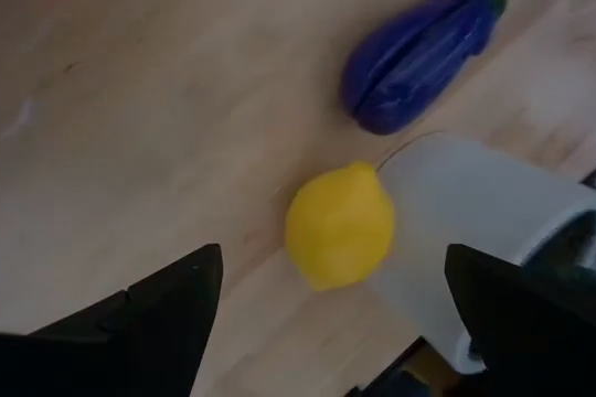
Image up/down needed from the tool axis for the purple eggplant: up
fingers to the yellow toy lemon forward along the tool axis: 2.6 cm
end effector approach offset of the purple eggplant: 2.9 cm
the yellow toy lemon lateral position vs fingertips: right by 0.3 cm
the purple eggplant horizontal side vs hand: right
